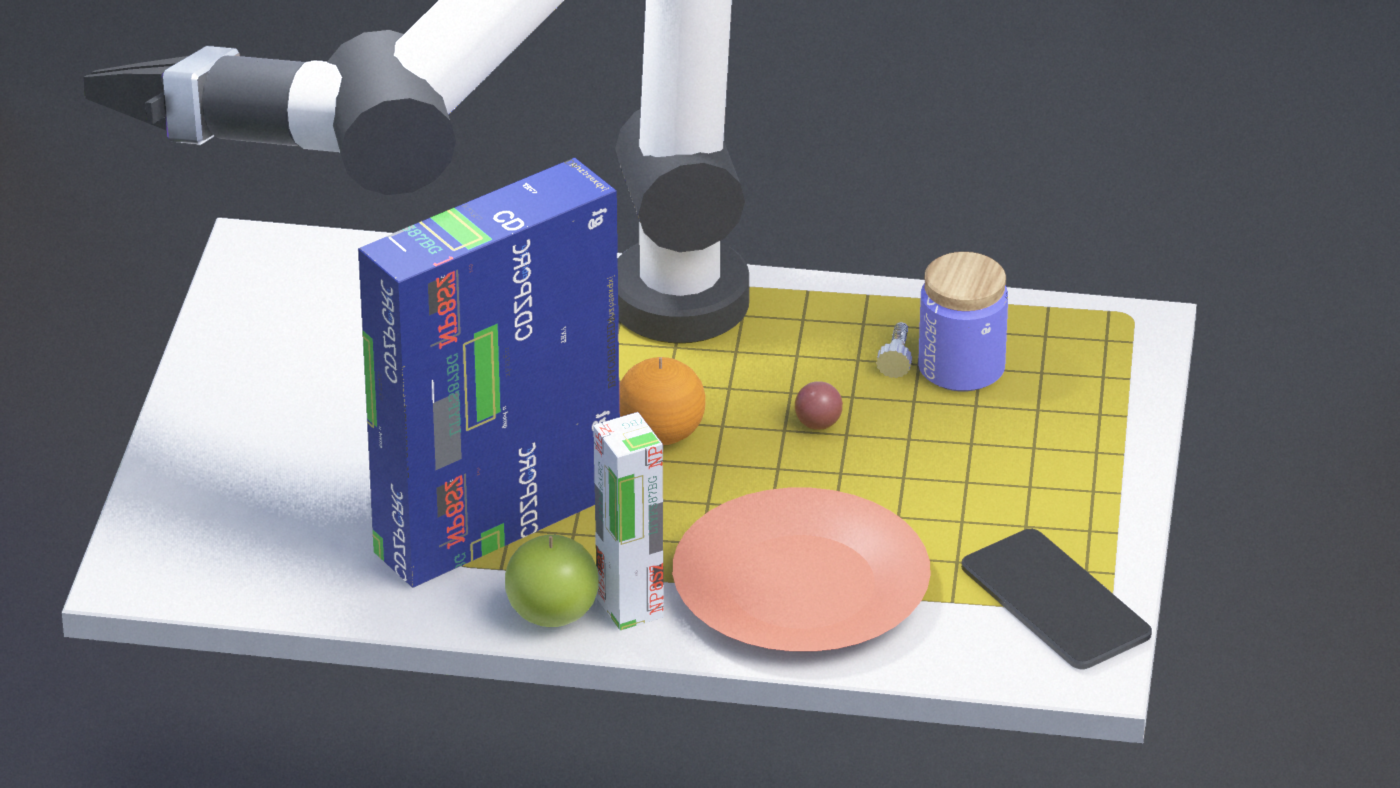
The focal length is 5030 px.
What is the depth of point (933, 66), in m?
5.833
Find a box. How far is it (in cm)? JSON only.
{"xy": [489, 368], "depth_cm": 390.5}
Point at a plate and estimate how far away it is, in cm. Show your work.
Location: (801, 569)
Opposite edges: (673, 569), (929, 569)
Size in the image = 929 - 673 = 256 px
True size ≈ 20.2 cm
Depth = focal length · true size / size in the image = 5030 · 20.2 / 256 = 396.9 cm
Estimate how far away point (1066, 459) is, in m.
4.109
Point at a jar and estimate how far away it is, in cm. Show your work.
Location: (963, 322)
Opposite edges: (961, 390), (965, 252)
Size in the image = √((965 - 961)² + (390 - 252)²) = 138 px
True size ≈ 11.4 cm
Depth = focal length · true size / size in the image = 5030 · 11.4 / 138 = 415.5 cm
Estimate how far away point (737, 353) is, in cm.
422.4
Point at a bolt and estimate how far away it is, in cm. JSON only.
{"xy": [895, 354], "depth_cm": 418.1}
